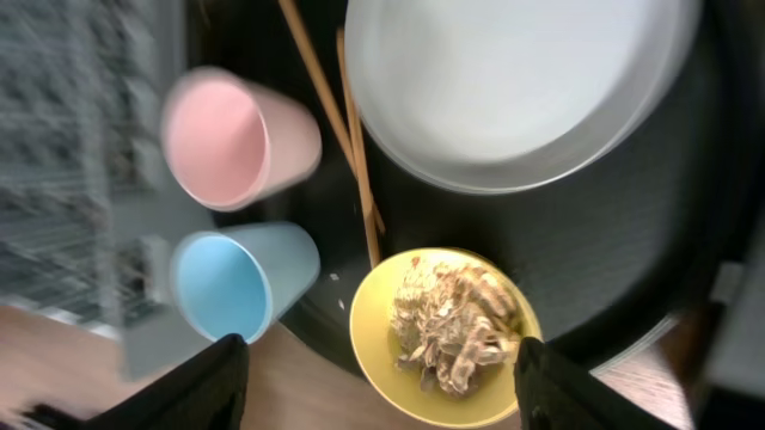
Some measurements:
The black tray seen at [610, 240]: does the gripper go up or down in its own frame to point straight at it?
down
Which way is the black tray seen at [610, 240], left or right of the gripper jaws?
right
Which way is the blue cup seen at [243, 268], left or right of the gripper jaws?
left
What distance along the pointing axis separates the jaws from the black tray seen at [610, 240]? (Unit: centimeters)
13.9 cm
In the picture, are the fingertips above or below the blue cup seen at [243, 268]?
below
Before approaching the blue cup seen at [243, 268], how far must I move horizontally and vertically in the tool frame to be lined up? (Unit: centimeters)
left by 10.2 cm / down by 8.4 cm
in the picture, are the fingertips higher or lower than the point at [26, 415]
higher
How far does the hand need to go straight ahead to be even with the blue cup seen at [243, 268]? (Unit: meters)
0.172 m
